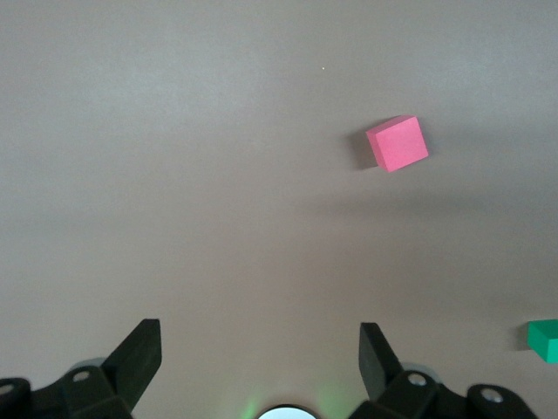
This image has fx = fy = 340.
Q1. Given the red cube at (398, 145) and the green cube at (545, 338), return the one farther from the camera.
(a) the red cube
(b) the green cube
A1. b

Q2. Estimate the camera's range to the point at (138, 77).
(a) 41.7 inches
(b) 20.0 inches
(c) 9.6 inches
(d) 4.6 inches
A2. b

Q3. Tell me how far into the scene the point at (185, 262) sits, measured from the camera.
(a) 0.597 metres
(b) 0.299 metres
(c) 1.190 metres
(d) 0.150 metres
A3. a

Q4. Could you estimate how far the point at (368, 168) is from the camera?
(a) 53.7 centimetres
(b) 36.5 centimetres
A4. a

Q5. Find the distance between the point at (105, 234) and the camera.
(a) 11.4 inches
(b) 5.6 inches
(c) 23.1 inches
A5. c

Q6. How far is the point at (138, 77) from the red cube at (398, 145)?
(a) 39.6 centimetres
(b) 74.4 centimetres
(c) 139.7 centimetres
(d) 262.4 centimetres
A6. a

